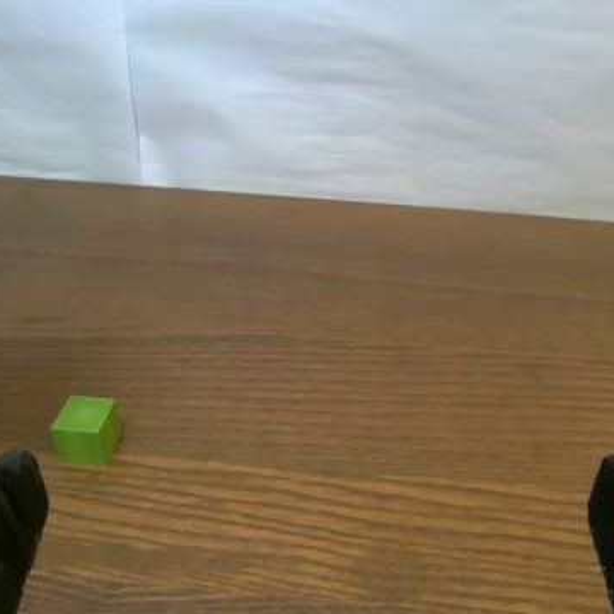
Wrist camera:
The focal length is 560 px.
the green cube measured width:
3.7 cm
